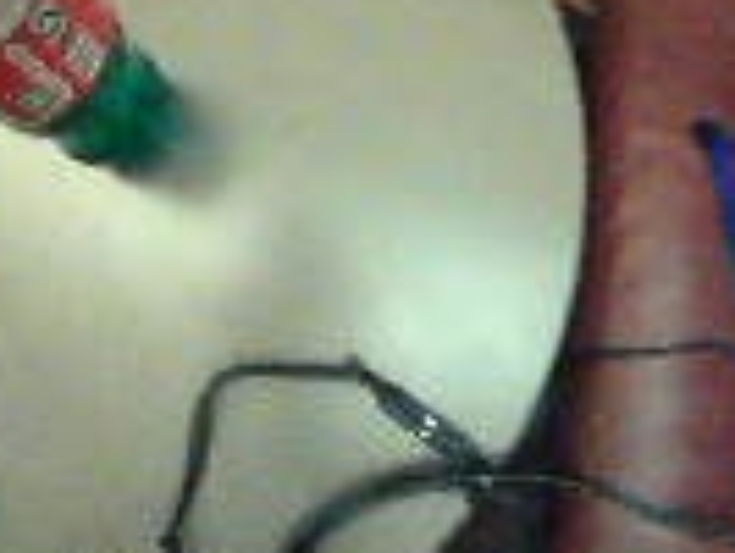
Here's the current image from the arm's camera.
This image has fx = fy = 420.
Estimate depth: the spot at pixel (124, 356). Somewhere near 22.3 cm.
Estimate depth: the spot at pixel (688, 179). Somewhere near 22.1 cm.
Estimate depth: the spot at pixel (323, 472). Somewhere near 22.7 cm.
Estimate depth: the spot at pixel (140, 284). Somewhere near 22.4 cm.
